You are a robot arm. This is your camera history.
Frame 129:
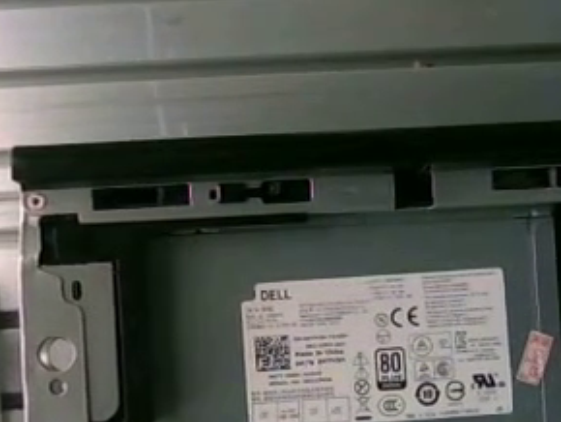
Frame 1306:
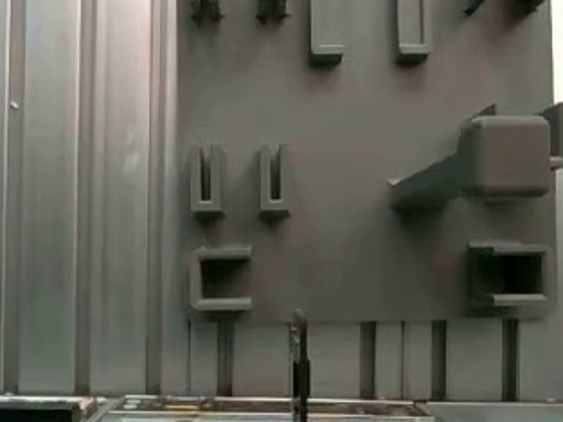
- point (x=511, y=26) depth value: 0.405 m
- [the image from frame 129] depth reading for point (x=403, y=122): 0.395 m
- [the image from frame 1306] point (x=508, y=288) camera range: 0.376 m
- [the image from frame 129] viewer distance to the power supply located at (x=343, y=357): 0.223 m
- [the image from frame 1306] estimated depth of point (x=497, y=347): 0.396 m
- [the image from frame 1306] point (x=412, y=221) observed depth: 0.394 m
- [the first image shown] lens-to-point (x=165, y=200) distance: 0.211 m
